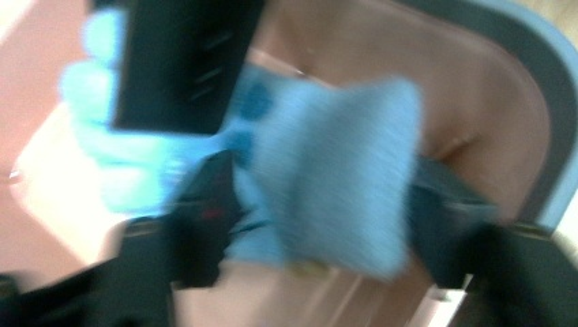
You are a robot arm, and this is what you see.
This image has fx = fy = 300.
| depth of point (74, 263) | 17 centimetres |
| depth of point (544, 94) | 8 centimetres |
| depth of point (214, 177) | 8 centimetres |
